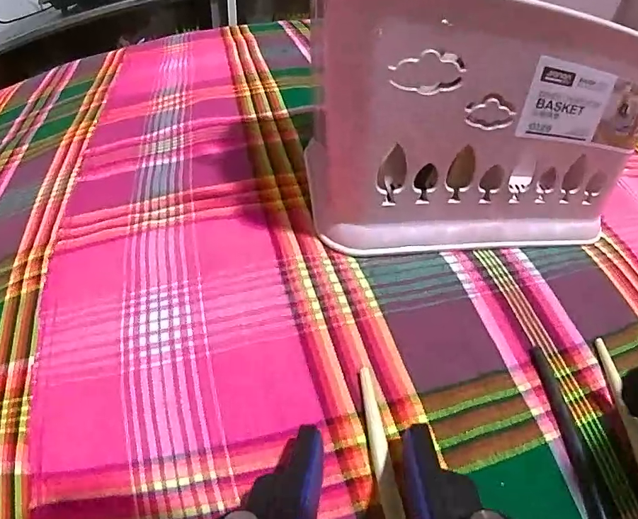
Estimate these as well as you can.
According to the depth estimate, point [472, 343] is fifteen centimetres from the camera.
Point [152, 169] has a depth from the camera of twenty-three centimetres.
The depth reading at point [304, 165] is twenty-three centimetres.
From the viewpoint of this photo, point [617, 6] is fifteen centimetres away.
